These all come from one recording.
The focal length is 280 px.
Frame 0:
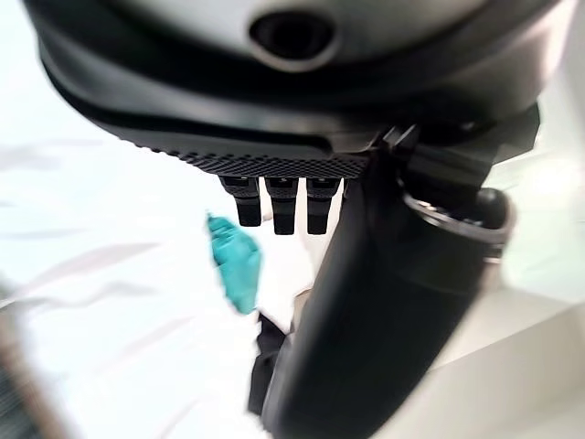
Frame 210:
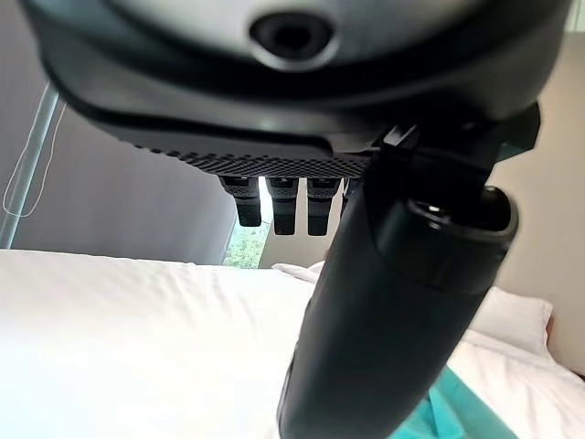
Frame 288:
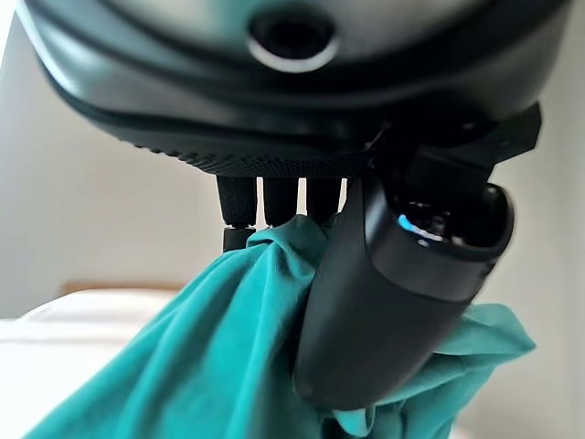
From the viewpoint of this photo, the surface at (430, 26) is 4 cm away.
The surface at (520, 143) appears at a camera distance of 5 cm.
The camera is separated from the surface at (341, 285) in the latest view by 6 cm.
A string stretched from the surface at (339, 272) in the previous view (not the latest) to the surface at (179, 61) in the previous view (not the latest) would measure 5 cm.
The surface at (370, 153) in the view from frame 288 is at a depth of 6 cm.
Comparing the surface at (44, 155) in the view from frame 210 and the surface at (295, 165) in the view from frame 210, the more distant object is the surface at (44, 155) in the view from frame 210.
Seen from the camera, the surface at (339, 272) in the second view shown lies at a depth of 6 cm.
